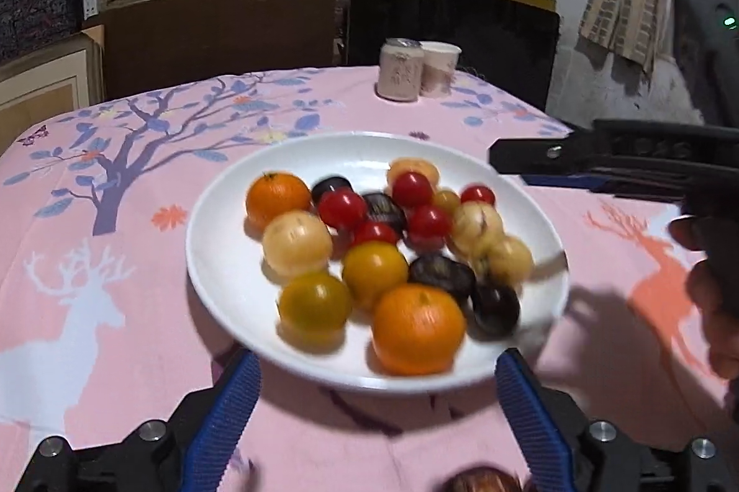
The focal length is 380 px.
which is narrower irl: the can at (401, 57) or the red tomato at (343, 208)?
red tomato
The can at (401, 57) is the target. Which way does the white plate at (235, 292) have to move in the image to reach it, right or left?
right
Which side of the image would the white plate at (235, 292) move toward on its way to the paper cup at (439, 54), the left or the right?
right
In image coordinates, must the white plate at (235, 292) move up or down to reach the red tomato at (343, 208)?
up
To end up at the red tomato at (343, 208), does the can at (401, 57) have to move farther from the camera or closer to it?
closer
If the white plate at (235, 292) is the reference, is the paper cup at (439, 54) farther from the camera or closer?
farther
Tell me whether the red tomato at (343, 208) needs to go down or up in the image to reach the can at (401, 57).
up
